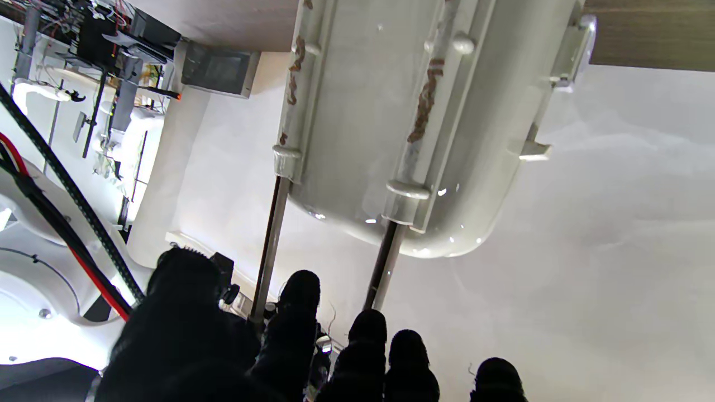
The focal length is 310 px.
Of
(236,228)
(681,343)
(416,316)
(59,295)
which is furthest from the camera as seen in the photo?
(236,228)

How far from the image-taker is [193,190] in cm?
89.9

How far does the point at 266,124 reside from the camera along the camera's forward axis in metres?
0.767

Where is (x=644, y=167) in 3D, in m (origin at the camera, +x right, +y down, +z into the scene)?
(0.355, -0.059, 0.358)

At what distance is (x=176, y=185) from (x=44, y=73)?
3364 millimetres

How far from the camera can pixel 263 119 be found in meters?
0.774

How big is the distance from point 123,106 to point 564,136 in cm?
271.8

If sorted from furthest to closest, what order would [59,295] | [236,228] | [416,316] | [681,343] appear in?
[236,228], [416,316], [681,343], [59,295]

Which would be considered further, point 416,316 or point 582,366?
point 416,316

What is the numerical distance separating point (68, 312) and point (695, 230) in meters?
0.583

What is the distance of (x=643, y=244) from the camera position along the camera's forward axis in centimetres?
34.8

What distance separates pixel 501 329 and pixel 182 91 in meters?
1.051

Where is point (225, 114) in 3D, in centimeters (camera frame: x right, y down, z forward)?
(-34.0, -28.7, 85.8)

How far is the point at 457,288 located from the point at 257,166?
553 mm

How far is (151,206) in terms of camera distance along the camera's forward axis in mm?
939

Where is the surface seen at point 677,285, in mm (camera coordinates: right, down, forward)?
(363, 74, 326)

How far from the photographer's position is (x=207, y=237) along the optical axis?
2.737 ft

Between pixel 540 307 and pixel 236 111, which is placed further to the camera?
pixel 236 111

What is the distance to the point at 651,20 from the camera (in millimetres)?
306

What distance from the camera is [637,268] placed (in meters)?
0.347

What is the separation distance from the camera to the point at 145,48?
1.404m

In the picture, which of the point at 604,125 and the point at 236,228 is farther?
the point at 236,228

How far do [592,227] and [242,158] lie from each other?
2.416 feet
